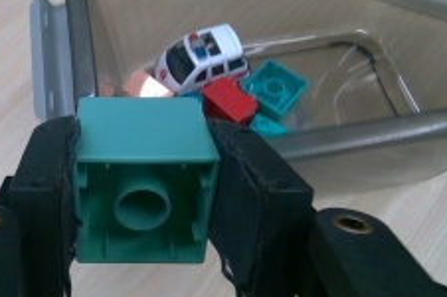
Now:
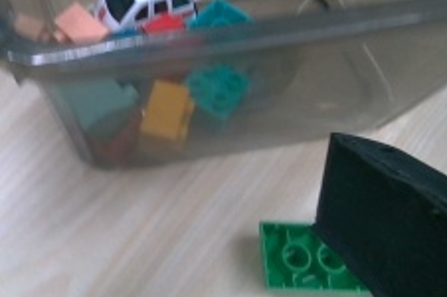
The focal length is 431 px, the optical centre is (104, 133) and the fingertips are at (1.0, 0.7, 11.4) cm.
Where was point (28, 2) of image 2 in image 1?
[105, 72]
